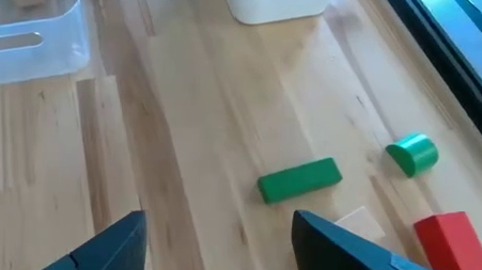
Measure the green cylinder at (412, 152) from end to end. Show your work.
Real span ~ 3.7 cm
Edges: (405, 137), (422, 171)
Span in pixels = sqrt((422 - 405)**2 + (171 - 137)**2) = 38 px
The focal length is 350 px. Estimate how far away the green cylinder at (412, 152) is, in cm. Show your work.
Depth = focal length * real span / span in pixels = 350 * 3.7 / 38 = 34.1 cm
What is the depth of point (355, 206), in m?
0.328
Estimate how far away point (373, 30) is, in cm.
42.8
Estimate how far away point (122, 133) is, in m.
0.356
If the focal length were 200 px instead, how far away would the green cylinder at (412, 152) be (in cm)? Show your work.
Depth = focal length * real span / span in pixels = 200 * 3.7 / 38 = 19.5 cm
